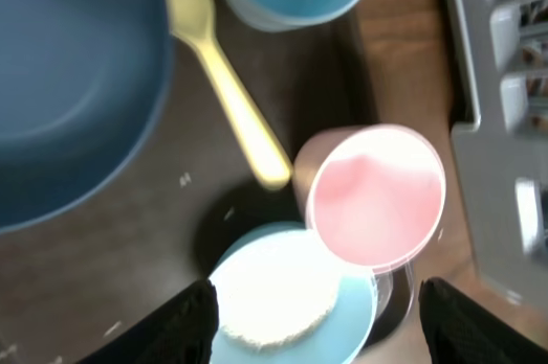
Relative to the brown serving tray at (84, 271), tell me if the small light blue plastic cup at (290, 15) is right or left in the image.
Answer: right
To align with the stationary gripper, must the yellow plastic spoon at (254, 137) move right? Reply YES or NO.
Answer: YES
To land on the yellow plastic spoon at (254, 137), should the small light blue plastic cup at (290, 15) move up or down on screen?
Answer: down
